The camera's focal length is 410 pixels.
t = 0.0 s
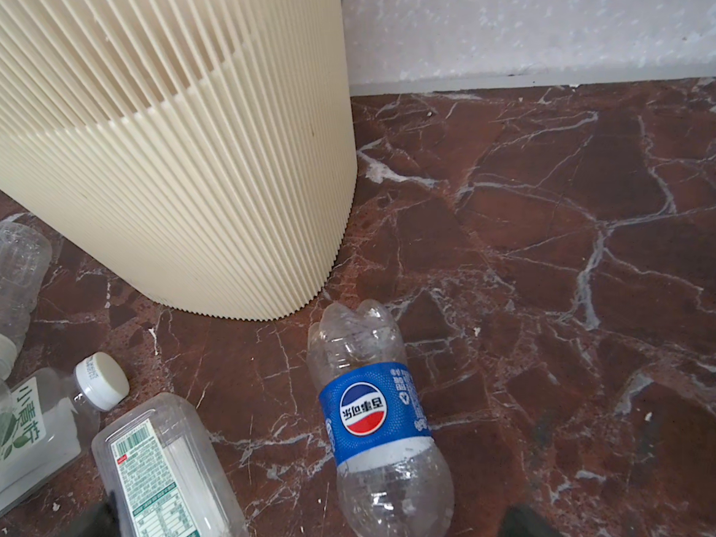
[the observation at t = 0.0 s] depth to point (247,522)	10.1 inches.
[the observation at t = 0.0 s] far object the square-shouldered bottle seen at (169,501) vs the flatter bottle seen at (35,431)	The flatter bottle.
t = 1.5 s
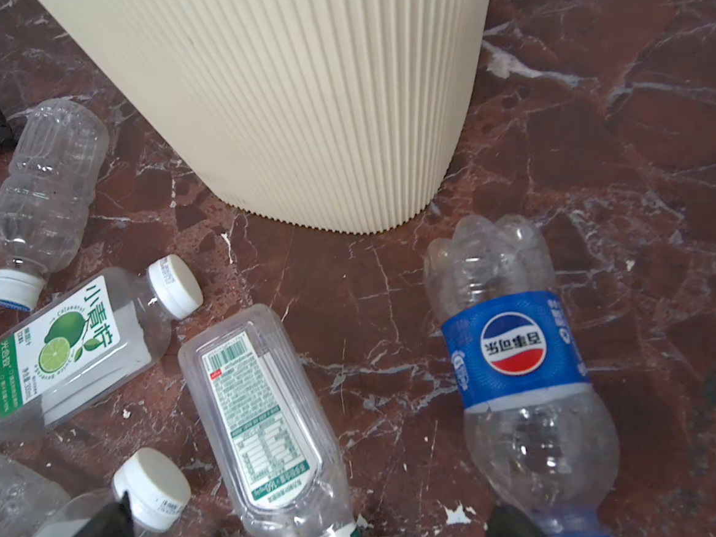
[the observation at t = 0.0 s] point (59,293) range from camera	14.9 inches.
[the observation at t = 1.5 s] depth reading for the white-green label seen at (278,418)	7.6 inches.
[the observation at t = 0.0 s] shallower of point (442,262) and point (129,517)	Point (129,517).
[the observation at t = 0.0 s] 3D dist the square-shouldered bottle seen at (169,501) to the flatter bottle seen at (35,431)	5.2 inches.
